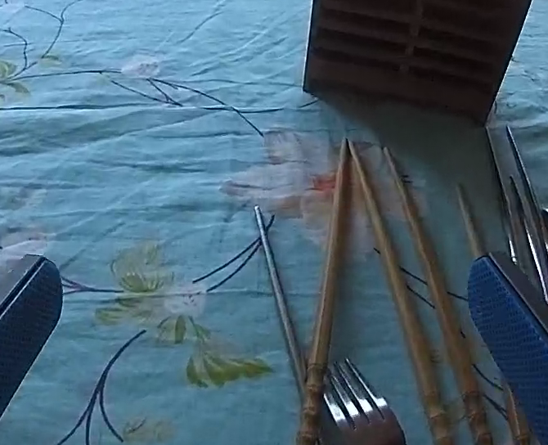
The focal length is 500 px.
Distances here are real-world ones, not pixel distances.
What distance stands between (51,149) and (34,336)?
209 mm

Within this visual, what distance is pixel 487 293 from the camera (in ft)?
0.34

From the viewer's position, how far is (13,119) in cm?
28.6

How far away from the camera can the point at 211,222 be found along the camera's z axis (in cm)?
25.8

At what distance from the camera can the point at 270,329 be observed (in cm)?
22.0

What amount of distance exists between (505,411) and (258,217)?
15.7 centimetres

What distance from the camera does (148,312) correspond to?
218 mm

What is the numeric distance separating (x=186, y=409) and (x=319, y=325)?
65 millimetres

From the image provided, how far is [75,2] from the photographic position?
0.41m

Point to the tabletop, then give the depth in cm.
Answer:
[89,100], 31.1 cm

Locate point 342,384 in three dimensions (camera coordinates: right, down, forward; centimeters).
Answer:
(2.8, 6.9, 20.4)

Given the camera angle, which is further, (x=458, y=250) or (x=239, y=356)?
(x=458, y=250)

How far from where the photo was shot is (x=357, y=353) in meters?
0.22

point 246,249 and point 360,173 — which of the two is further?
point 360,173

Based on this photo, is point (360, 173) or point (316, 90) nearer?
point (360, 173)

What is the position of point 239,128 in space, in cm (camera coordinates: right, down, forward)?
(-2.2, -5.9, 31.3)

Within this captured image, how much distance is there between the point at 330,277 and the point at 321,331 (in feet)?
0.11

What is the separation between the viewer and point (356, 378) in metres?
0.21
